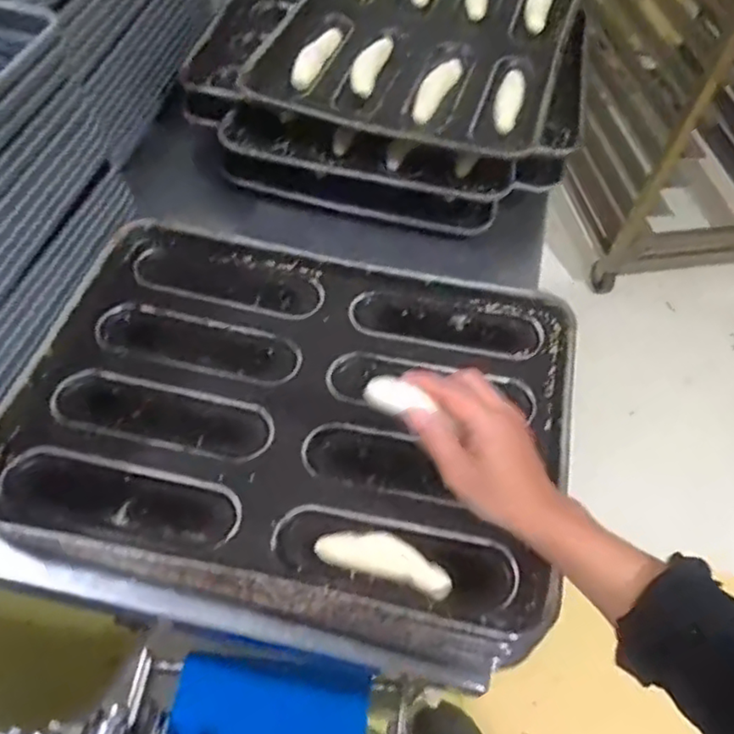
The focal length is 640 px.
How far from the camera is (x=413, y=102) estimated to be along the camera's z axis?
32.85 inches

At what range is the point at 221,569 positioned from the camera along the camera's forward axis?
0.537m

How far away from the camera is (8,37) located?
2.077 feet

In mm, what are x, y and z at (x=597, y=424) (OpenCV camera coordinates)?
(778, 194, 2086)

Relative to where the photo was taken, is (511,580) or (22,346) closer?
(511,580)

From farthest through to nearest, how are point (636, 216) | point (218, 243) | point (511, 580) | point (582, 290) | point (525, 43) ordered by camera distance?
point (582, 290) → point (636, 216) → point (525, 43) → point (218, 243) → point (511, 580)

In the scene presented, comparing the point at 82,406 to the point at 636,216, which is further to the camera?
the point at 636,216

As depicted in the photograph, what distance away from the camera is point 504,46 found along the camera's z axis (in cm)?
93.7

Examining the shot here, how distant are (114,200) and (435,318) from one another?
1.280 feet

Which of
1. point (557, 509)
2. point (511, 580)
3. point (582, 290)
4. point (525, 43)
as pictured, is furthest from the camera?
point (582, 290)

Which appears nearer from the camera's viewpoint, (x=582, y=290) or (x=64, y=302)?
(x=64, y=302)

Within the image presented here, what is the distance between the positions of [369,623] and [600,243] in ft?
6.094

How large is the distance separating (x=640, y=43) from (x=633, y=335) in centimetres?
91.4

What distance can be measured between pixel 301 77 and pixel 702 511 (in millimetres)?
1581

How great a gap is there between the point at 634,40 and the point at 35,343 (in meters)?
2.000

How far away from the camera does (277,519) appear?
1.904 ft

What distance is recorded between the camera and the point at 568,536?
0.430m

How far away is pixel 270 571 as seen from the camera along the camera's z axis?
0.550 m

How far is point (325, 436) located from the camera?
634mm

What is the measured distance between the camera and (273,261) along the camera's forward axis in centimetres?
76.6

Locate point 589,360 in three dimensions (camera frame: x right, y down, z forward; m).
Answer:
(0.782, -0.021, 2.180)

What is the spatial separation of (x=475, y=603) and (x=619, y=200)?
1832mm

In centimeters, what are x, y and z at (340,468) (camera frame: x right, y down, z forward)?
(-2.5, 9.7, 61.3)
